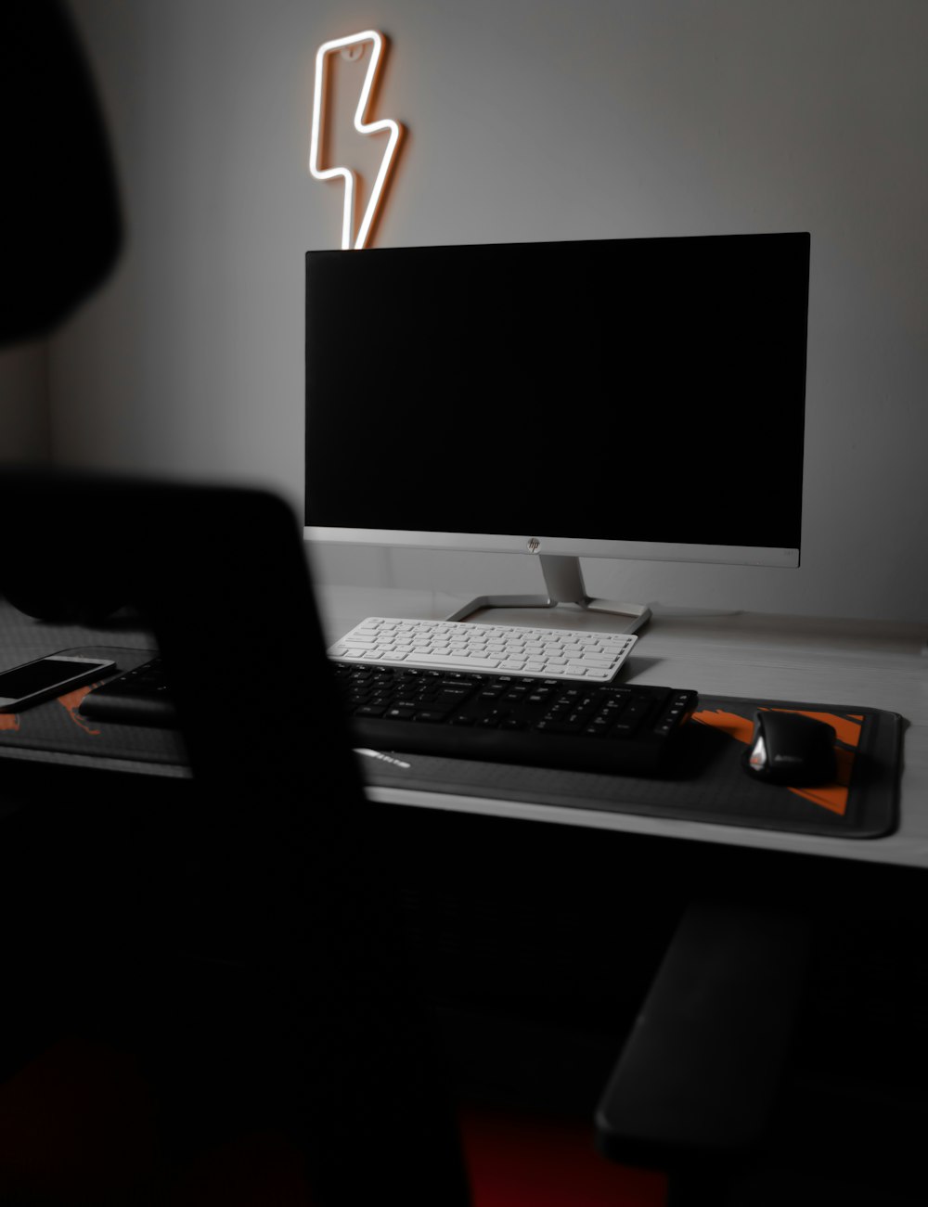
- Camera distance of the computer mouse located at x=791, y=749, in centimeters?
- around 119.8 cm
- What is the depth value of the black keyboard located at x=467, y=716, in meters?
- around 1.273 m
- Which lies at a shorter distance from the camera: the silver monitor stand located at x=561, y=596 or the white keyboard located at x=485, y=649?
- the white keyboard
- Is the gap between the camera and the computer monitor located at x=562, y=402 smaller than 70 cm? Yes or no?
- no
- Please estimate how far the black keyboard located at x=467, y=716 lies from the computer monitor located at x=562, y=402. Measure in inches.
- around 17.3 in
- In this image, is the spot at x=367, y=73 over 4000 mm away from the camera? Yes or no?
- no
